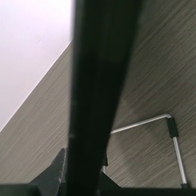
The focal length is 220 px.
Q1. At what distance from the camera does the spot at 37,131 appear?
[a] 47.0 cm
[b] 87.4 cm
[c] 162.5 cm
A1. a

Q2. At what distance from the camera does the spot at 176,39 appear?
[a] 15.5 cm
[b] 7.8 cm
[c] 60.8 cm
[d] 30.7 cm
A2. d

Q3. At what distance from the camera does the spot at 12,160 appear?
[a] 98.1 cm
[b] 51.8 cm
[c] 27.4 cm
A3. b

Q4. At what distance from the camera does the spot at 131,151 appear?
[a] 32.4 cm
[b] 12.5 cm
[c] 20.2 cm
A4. a

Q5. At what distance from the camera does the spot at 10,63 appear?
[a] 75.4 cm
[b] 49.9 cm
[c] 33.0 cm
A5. b

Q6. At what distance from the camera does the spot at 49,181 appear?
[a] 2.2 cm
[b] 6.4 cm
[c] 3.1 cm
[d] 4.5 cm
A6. b

